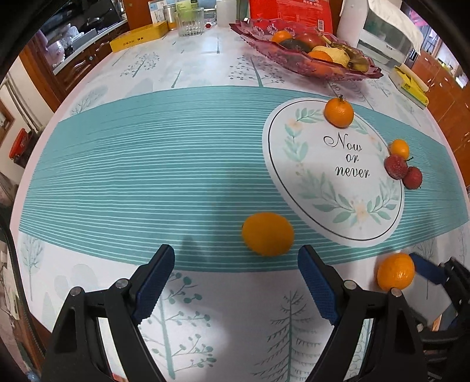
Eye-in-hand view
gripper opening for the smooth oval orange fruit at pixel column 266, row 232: 3.7 centimeters
